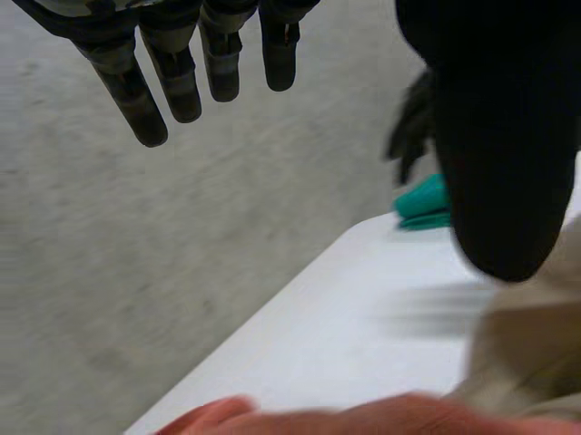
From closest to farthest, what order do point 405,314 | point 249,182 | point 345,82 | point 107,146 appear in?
point 405,314 < point 107,146 < point 249,182 < point 345,82

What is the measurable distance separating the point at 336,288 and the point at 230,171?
34.1cm

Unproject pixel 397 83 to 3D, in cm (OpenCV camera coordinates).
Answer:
(36.2, -47.0, 121.6)

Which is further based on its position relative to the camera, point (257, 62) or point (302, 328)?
point (257, 62)

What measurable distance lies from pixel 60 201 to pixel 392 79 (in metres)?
1.056

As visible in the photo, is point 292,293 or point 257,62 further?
point 257,62

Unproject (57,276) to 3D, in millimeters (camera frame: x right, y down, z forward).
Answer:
(-357, 86, 540)

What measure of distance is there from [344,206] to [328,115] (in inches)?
10.13

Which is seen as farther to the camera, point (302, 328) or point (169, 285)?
point (169, 285)

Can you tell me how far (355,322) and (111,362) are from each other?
0.391 m

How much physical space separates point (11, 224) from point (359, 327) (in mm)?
519

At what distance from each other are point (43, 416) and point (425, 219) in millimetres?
645

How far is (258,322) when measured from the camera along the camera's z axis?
656 mm

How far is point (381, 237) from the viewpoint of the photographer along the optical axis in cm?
69.1

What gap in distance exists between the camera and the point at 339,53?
42.04 inches

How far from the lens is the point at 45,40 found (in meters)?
0.604

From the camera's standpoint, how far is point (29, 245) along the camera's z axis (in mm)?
528

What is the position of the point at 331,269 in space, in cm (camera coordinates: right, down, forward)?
(7.8, 9.6, 69.4)

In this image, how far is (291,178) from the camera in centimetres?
85.2

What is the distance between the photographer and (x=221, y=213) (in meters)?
0.724

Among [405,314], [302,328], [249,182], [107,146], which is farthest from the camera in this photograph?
[249,182]

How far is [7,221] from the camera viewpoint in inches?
20.46

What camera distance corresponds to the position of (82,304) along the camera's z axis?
55.0 cm
